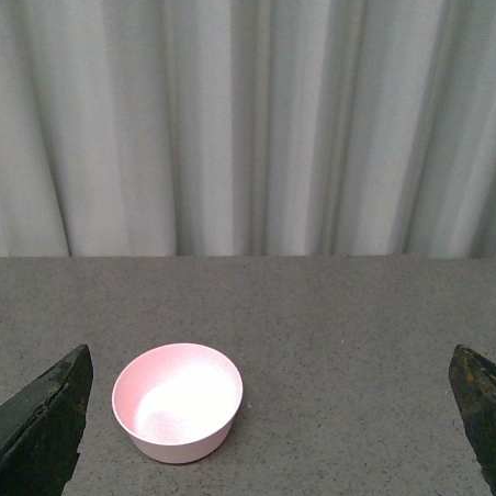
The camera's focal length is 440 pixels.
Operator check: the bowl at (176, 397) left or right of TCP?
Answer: Left
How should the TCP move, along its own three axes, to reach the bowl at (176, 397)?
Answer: 5.9 centimeters left, then 27.2 centimeters down, then 23.3 centimeters forward
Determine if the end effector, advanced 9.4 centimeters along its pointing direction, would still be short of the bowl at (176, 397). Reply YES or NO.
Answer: YES
